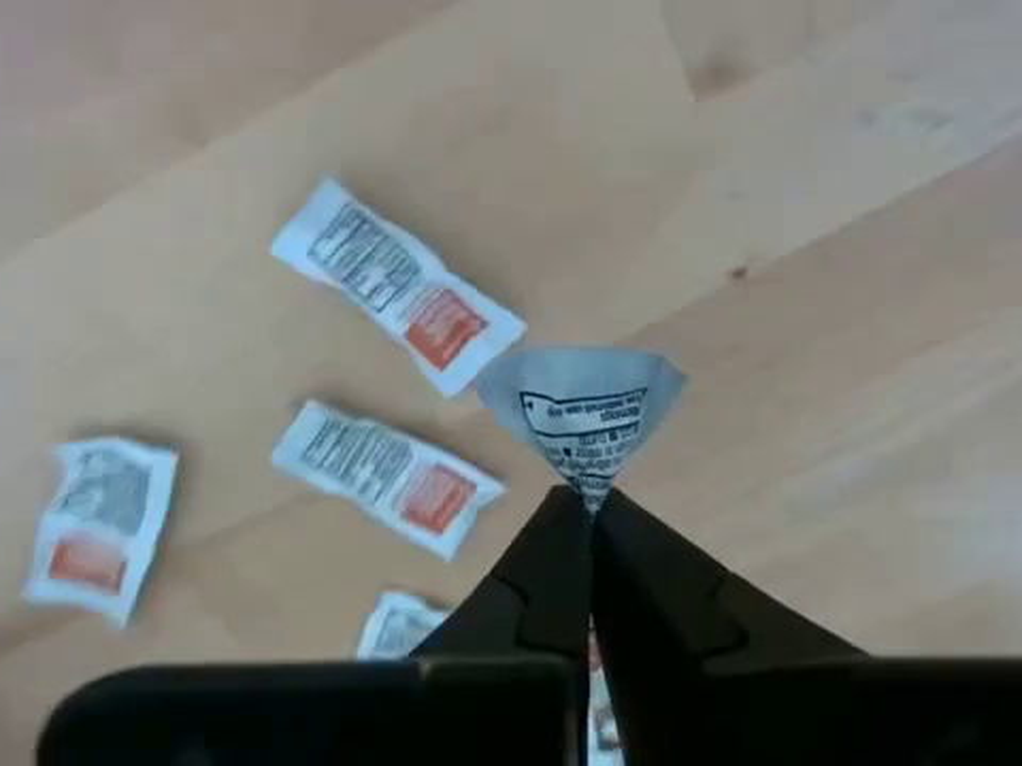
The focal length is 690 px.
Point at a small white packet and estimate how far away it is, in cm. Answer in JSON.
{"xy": [422, 490], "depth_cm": 19.7}
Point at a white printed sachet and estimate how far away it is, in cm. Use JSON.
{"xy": [580, 401], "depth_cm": 10.5}
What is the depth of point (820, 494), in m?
0.212
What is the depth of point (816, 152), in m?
0.174
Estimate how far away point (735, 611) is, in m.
0.065
